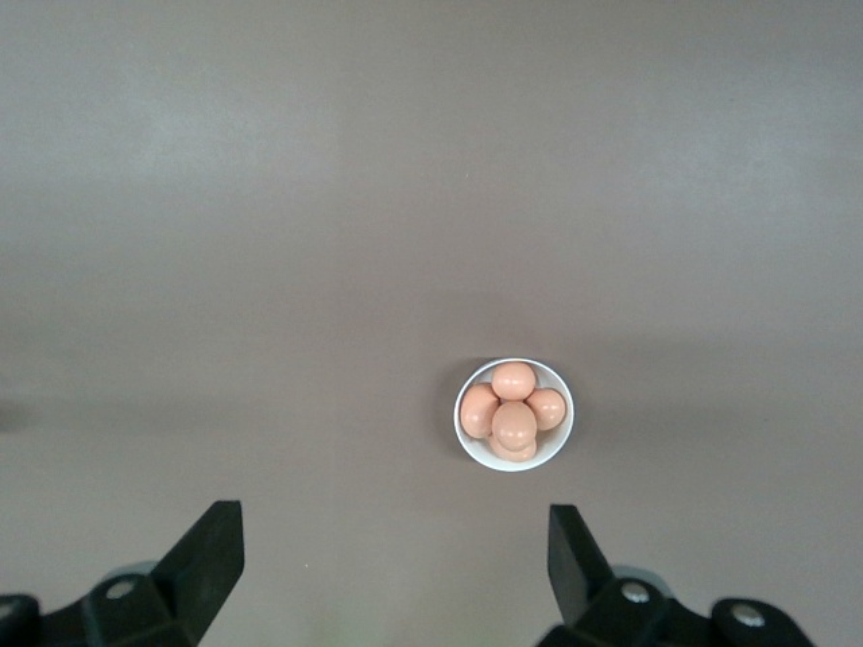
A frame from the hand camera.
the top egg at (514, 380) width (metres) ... 0.040
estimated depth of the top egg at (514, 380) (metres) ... 0.501
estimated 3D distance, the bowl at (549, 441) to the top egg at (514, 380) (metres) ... 0.088
